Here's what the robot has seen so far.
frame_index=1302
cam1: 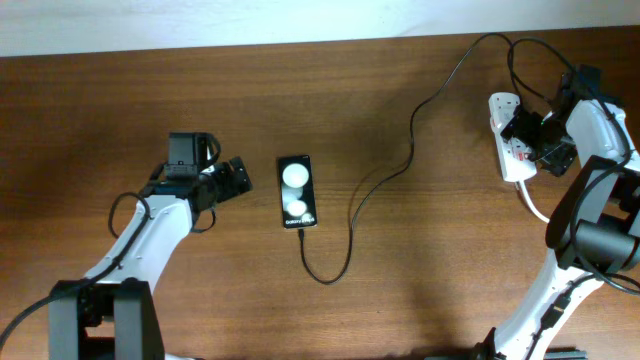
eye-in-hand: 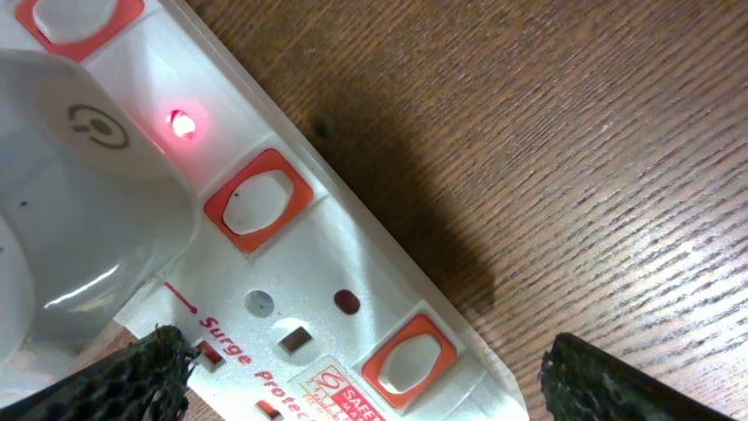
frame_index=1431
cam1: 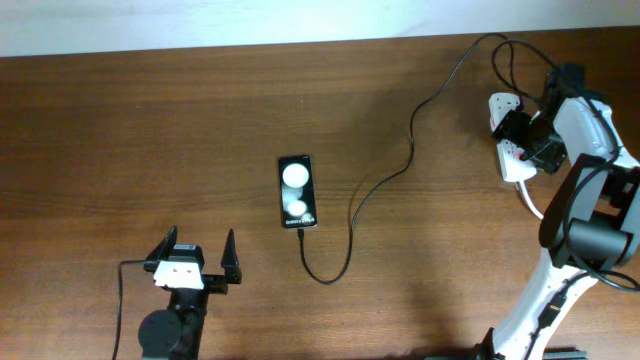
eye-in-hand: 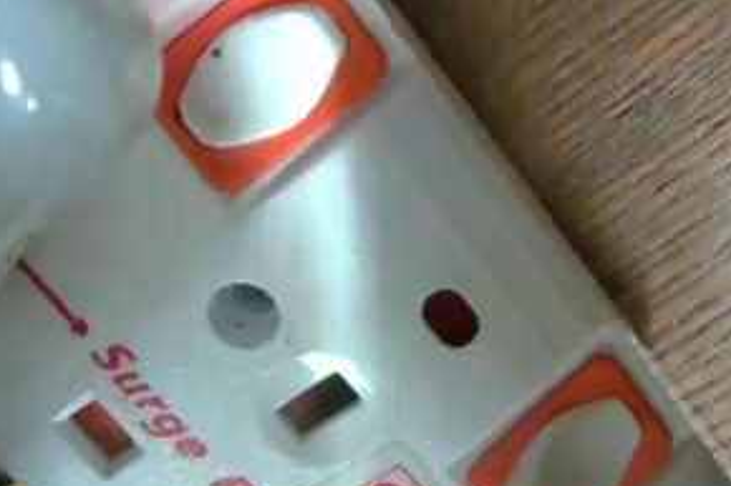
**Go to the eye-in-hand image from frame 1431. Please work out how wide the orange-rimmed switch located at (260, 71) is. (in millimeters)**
21 mm.

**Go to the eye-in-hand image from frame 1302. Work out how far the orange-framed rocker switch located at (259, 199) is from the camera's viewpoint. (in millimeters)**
87 mm.

